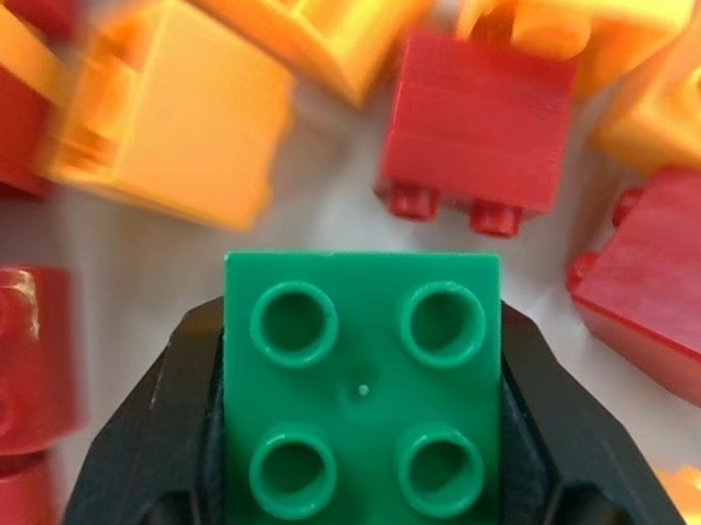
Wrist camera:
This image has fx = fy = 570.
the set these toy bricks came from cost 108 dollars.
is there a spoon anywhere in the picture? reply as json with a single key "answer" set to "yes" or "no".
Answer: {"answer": "no"}
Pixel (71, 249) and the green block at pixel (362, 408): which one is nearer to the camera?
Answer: The nearer one is the green block at pixel (362, 408).
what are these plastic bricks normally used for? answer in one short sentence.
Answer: they're toy bricks that get stuck together to build things.
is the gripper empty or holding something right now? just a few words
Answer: holding something
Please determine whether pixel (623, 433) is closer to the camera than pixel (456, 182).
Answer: Yes.
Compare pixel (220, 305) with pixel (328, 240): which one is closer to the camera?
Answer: Pixel (220, 305) is nearer.
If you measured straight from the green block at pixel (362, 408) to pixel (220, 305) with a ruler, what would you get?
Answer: Best guess: 0.027 m.
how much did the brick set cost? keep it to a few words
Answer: 108 dollars
